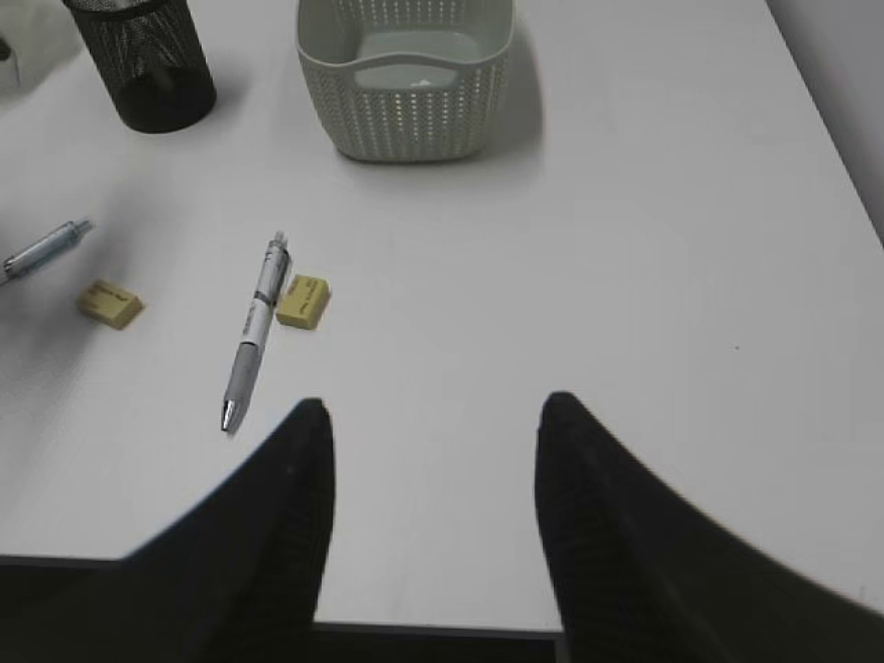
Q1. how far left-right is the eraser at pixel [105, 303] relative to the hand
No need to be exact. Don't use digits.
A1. left one hundred ninety-four millimetres

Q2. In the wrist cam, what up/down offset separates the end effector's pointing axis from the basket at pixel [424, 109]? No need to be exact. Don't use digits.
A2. up six millimetres

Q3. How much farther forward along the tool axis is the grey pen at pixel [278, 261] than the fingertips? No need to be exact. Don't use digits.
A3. three hundred seven millimetres

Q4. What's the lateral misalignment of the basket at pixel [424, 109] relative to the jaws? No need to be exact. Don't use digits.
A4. left two millimetres

